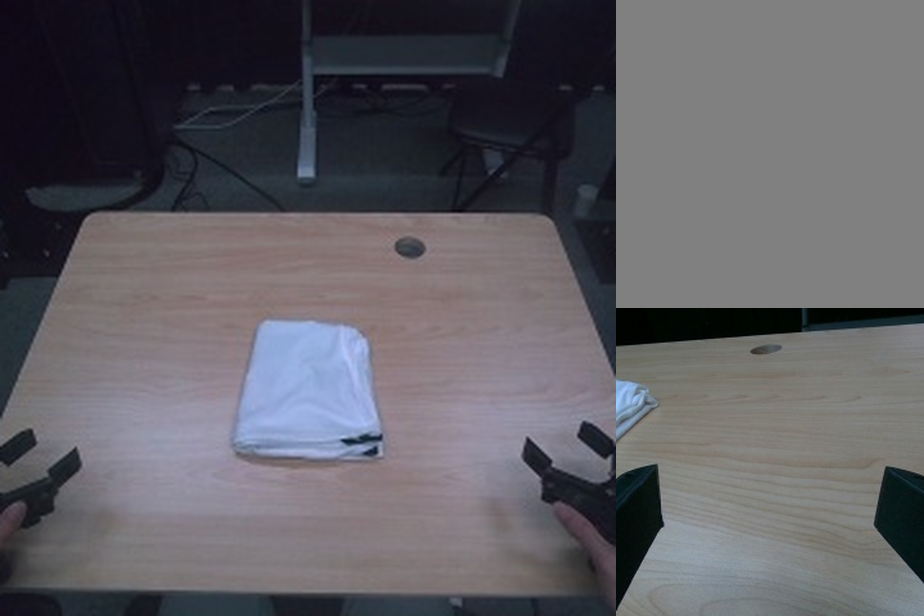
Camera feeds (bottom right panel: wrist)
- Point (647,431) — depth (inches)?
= 10.7
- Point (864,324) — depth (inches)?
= 65.7
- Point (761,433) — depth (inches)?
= 9.7
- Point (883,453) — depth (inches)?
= 8.2
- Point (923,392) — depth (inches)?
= 10.7
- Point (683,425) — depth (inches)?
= 10.8
